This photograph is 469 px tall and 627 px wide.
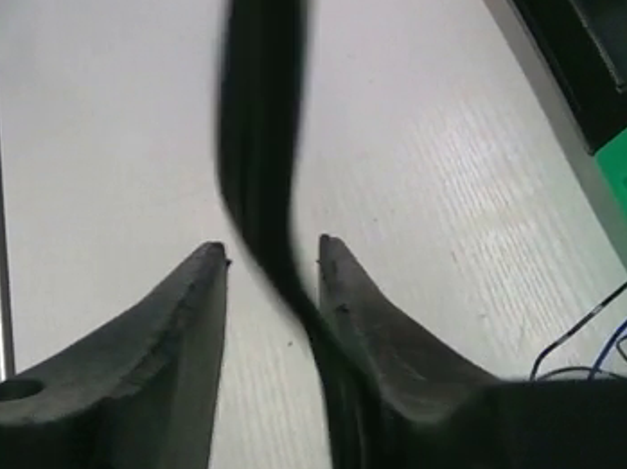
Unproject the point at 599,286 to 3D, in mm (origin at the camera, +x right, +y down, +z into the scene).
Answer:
(112, 20, 283)

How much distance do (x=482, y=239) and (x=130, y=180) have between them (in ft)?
0.575

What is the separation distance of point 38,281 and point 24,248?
0.069 ft

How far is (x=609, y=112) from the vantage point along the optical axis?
264mm

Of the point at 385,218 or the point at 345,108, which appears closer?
the point at 385,218

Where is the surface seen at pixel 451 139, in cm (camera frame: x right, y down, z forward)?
(6.2, -4.3, 31.8)

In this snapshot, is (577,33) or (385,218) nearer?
(577,33)

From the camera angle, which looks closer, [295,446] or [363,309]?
[363,309]

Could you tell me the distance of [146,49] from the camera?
0.381m

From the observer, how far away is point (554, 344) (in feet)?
0.919

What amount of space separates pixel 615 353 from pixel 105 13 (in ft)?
1.035

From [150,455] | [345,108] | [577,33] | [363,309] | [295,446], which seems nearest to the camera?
[150,455]

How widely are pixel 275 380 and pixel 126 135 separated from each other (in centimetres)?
15.1

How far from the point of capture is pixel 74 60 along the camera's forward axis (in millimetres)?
393

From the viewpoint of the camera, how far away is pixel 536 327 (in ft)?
0.934

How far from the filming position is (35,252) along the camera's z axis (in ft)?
1.177

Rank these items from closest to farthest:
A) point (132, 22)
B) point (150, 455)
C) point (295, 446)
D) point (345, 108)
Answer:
point (150, 455)
point (295, 446)
point (345, 108)
point (132, 22)

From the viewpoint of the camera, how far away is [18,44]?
0.409 metres

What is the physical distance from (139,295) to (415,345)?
26.4 centimetres

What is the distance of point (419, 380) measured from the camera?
0.077 m

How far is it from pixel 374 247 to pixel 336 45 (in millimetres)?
107

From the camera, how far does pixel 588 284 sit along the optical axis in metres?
0.284

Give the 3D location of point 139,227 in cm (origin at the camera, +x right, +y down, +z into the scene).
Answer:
(-8.5, -0.4, 34.7)
